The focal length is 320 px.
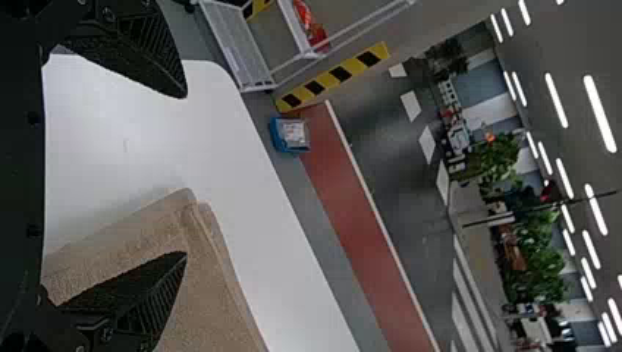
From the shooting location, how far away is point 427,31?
1679 mm

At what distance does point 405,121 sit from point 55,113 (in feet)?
19.309

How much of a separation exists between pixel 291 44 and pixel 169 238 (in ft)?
6.136

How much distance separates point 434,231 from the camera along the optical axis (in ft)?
15.605

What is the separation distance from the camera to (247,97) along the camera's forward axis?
6.262 feet

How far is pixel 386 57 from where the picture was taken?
1.831 m

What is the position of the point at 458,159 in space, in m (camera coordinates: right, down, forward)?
(3.933, -0.416, 8.460)

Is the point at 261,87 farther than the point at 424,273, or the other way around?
the point at 424,273

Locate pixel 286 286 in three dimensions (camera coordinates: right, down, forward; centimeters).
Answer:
(-3.3, 15.0, 42.5)

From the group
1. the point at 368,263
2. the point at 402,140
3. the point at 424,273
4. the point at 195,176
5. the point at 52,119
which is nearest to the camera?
the point at 52,119

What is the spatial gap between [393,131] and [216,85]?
14.819 ft

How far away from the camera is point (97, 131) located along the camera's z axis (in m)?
0.289

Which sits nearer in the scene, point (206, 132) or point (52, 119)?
point (52, 119)

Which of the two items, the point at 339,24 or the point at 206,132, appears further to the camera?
the point at 339,24

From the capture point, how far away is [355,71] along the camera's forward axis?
6.228 ft

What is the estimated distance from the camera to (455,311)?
4.170m

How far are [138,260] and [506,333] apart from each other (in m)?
8.203

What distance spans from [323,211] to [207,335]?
1912mm

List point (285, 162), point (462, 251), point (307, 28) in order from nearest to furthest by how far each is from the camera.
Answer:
point (307, 28) → point (285, 162) → point (462, 251)

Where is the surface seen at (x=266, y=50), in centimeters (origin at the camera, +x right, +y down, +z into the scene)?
(-28.9, -79.9, 203.9)

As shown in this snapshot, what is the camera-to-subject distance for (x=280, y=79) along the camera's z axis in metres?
2.047

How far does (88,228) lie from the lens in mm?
258

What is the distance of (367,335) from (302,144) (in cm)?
136.1
